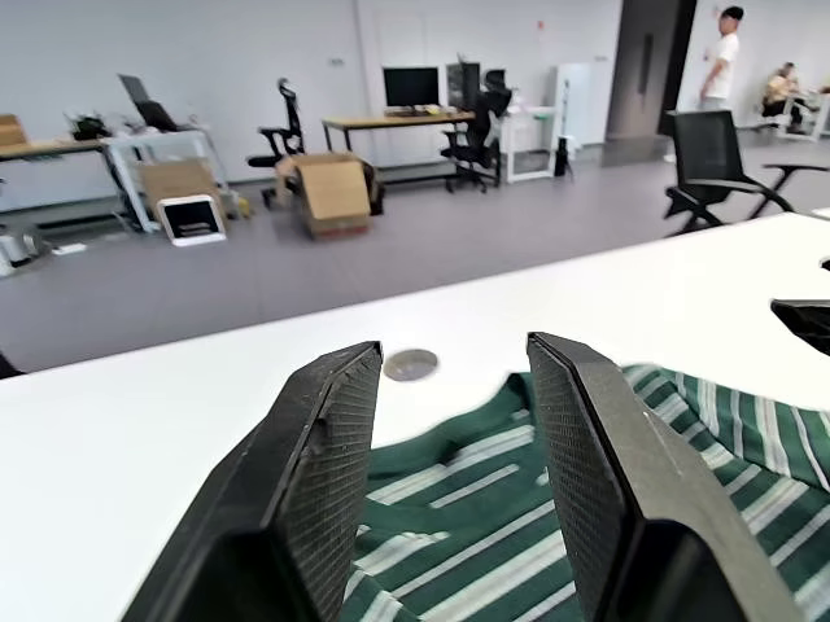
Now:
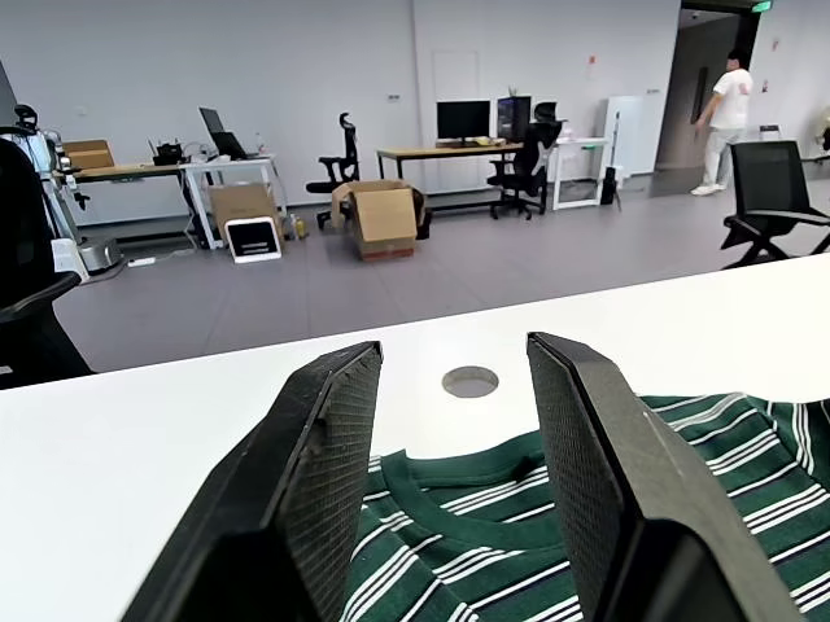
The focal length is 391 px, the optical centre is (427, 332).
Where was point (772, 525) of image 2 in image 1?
hidden
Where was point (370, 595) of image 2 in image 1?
hidden
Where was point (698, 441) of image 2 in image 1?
hidden
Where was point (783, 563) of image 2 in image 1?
hidden
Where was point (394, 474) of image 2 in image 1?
hidden
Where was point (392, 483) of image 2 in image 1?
hidden
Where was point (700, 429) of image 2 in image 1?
hidden
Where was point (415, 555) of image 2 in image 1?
hidden
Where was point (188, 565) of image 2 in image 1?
on the gripper
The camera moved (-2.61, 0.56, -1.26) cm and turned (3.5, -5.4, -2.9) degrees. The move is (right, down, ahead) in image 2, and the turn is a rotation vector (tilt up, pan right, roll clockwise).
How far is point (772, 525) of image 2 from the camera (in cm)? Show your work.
In image 1: hidden, so can't triangulate
Depth by eye ≈ 22.9 cm
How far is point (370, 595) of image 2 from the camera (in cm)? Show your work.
In image 1: hidden, so can't triangulate
Depth by eye ≈ 20.1 cm
